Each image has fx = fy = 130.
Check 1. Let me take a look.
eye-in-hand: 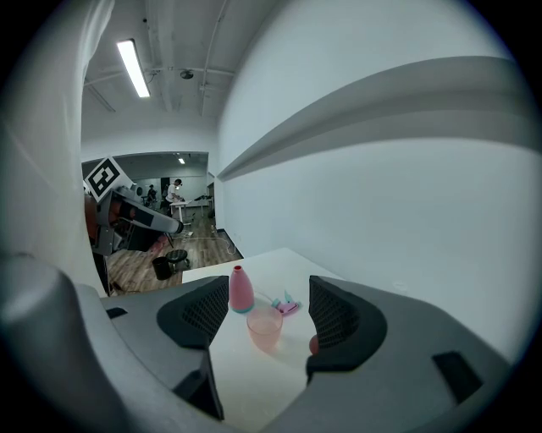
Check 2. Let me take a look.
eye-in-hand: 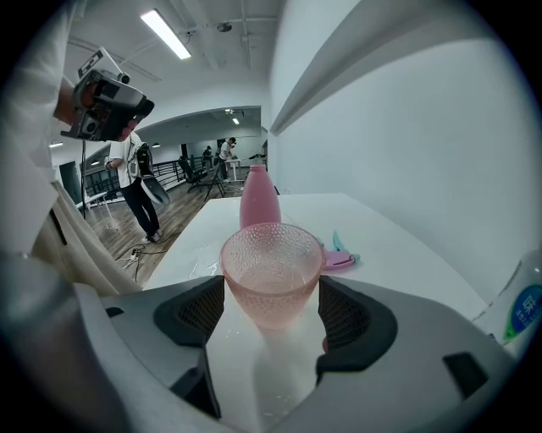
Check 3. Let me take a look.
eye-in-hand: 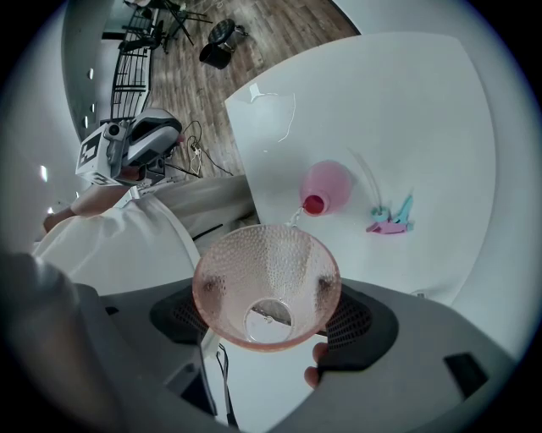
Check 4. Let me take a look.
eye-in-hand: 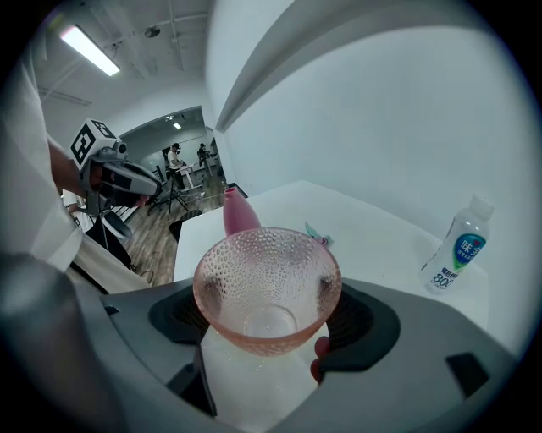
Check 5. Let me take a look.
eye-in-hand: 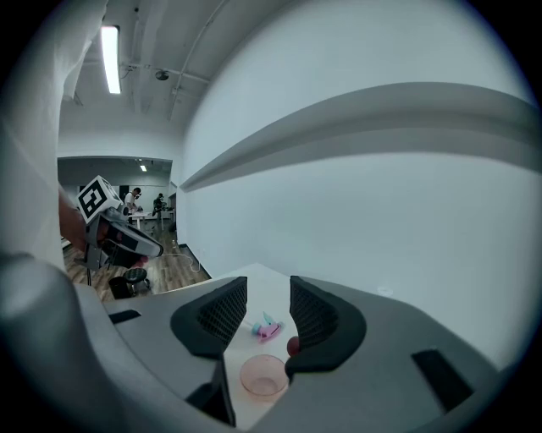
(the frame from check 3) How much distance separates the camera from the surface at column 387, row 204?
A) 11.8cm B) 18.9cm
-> B) 18.9cm
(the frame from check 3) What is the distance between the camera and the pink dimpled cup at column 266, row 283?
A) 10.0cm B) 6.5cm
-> A) 10.0cm
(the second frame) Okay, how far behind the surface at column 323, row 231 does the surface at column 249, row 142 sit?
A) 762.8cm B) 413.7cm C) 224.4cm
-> B) 413.7cm
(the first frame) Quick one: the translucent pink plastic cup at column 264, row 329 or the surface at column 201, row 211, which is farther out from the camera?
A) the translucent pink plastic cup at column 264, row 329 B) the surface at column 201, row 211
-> B) the surface at column 201, row 211
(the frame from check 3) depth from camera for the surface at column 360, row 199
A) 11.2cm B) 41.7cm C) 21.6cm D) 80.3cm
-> C) 21.6cm
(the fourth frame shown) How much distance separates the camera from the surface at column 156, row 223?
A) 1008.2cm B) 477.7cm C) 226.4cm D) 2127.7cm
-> C) 226.4cm
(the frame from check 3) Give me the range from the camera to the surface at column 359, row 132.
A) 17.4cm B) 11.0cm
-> A) 17.4cm
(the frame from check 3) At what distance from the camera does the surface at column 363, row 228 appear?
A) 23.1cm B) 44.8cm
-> A) 23.1cm
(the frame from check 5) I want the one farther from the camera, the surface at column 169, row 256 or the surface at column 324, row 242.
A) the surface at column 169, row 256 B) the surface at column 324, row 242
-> A) the surface at column 169, row 256
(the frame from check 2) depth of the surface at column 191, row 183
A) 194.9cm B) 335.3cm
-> B) 335.3cm
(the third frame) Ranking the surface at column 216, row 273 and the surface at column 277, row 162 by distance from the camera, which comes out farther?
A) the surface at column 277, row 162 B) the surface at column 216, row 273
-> A) the surface at column 277, row 162
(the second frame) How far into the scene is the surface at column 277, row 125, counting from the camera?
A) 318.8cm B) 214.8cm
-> B) 214.8cm
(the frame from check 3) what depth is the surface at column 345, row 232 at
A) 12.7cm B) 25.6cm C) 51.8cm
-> B) 25.6cm
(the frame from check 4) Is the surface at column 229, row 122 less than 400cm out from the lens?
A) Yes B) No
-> A) Yes
